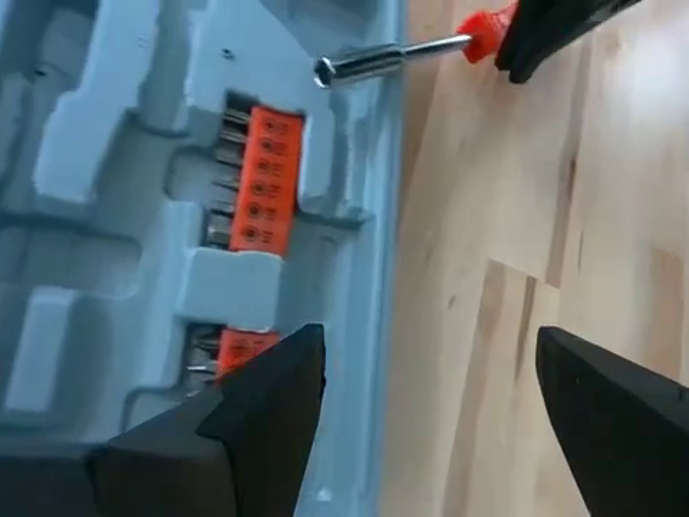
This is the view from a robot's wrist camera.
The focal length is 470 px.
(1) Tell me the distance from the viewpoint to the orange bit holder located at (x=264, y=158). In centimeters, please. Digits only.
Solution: 15.8
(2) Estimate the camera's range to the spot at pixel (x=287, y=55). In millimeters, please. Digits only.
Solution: 165
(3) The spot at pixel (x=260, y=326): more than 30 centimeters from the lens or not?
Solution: No.
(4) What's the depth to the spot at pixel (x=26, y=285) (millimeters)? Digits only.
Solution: 137
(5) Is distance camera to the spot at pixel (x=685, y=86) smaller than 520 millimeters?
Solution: Yes.
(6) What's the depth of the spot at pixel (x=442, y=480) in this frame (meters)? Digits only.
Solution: 0.172
